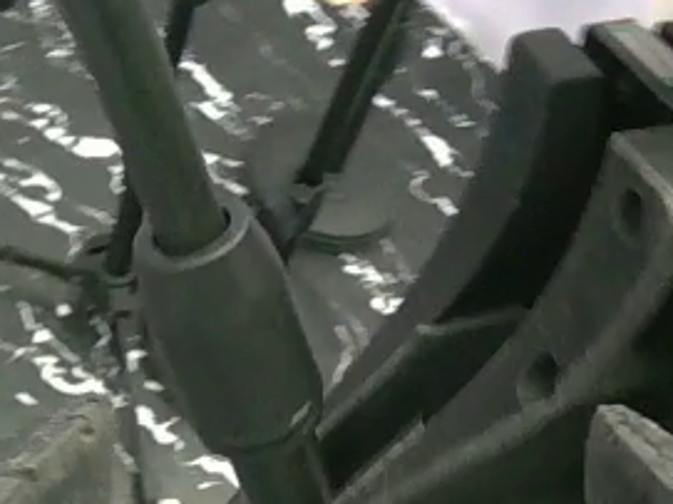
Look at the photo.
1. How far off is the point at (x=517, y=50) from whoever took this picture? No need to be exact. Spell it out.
twenty centimetres
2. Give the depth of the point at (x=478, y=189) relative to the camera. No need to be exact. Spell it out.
twenty-one centimetres
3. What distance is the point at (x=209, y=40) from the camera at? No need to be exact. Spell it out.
seventy-six centimetres
